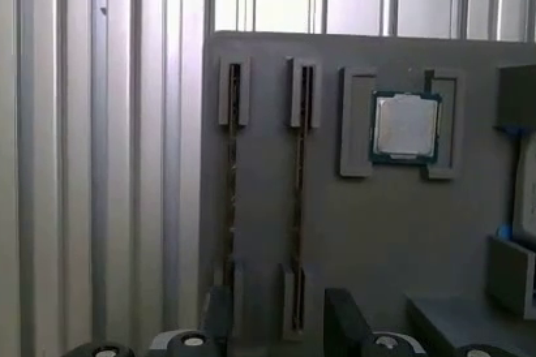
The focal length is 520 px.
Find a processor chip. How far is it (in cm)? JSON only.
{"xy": [404, 117], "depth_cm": 26.6}
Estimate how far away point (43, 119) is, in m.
0.28
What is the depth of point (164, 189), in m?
0.28
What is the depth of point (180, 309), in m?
0.29
